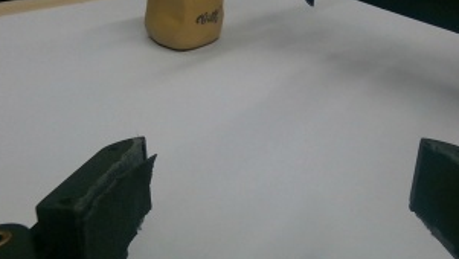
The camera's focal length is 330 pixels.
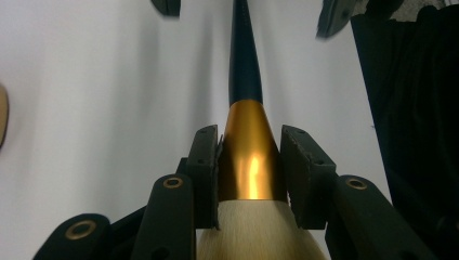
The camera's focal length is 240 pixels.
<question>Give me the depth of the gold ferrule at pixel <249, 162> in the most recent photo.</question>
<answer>It's about 7.6 cm away.</answer>
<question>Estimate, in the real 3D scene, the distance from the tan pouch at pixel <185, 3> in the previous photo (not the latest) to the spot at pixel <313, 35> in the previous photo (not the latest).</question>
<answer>That's roughly 18.6 cm.</answer>
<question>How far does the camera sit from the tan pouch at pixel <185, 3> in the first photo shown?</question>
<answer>The depth is 32.0 cm.</answer>
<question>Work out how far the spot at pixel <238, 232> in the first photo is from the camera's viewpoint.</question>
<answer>Somewhere near 18.7 cm.</answer>
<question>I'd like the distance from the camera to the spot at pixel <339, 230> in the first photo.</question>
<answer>Maybe 19.4 cm.</answer>
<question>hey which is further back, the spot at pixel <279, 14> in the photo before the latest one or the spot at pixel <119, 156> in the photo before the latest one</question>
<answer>I'd go with the spot at pixel <279, 14> in the photo before the latest one.</answer>
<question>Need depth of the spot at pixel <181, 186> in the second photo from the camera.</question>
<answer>Its depth is about 6.3 cm.</answer>
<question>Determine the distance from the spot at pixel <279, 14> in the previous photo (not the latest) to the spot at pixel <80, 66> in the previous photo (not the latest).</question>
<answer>They're about 28.5 cm apart.</answer>
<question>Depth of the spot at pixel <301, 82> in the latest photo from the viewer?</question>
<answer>It's about 21.7 cm away.</answer>
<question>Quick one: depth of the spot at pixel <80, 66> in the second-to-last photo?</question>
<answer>Close to 30.5 cm.</answer>
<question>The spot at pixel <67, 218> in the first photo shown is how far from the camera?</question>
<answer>6.4 cm or so.</answer>
